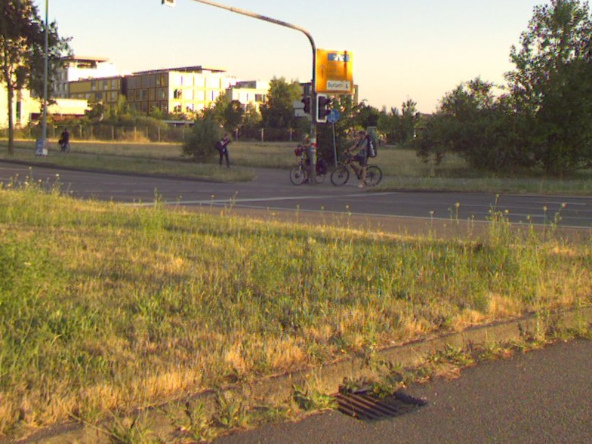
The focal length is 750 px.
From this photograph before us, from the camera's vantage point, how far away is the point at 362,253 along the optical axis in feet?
26.7

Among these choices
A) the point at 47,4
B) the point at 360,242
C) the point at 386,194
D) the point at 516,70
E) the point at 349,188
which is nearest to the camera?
the point at 360,242

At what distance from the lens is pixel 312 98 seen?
86.2 feet

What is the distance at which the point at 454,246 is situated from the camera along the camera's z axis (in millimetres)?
8723

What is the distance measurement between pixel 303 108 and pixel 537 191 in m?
8.44

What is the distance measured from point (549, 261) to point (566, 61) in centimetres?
2593

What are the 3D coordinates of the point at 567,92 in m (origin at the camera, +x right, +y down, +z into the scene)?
(11.15, -5.22, 31.94)

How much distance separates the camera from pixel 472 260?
812 cm

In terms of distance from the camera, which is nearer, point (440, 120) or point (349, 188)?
point (349, 188)

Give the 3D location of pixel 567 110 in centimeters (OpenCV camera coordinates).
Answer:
(1100, -444, 3159)

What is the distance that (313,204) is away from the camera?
17.6m

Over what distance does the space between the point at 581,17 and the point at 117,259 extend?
29168 mm

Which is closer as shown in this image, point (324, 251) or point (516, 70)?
point (324, 251)

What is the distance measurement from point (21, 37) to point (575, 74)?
2981 cm

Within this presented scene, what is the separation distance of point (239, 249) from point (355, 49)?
19.5 meters

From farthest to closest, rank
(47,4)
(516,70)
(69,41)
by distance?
(69,41)
(47,4)
(516,70)

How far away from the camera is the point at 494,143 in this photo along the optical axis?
3304 cm

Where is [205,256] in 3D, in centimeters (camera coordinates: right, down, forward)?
(-97, 34, 797)

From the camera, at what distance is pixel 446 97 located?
3244 centimetres

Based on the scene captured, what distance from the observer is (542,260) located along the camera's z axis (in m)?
7.65

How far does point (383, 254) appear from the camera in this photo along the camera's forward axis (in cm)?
828

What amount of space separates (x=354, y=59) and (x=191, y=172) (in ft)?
24.8
